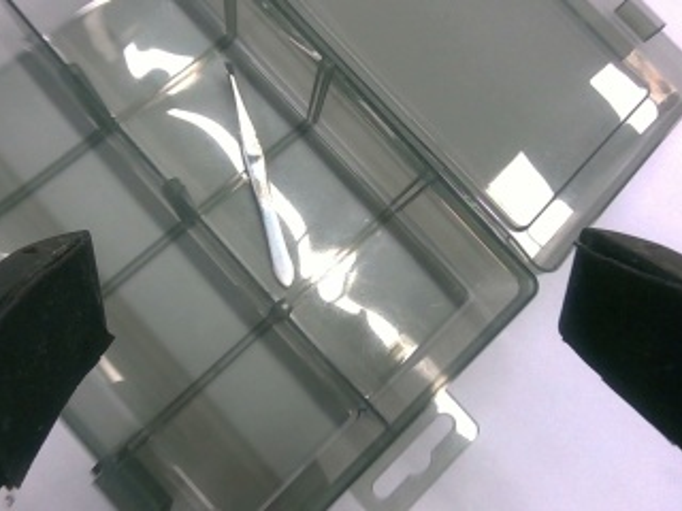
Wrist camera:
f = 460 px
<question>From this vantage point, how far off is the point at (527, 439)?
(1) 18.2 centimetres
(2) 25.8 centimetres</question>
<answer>1</answer>
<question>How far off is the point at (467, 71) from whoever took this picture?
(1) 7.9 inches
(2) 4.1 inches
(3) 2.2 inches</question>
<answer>1</answer>
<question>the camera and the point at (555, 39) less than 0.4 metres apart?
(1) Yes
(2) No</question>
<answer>1</answer>
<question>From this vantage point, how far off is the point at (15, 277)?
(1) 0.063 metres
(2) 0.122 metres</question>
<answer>1</answer>
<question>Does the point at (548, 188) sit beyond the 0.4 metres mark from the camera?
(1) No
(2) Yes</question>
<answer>1</answer>
